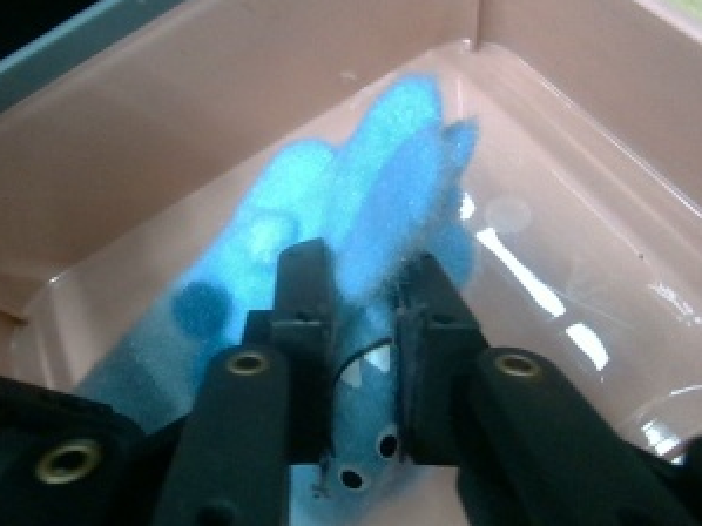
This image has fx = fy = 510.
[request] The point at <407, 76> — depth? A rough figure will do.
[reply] 23 centimetres.
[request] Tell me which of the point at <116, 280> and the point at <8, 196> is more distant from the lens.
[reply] The point at <116, 280>.
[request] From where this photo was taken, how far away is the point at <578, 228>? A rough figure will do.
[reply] 19 centimetres.
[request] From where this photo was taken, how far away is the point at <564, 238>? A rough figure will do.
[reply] 19 centimetres.
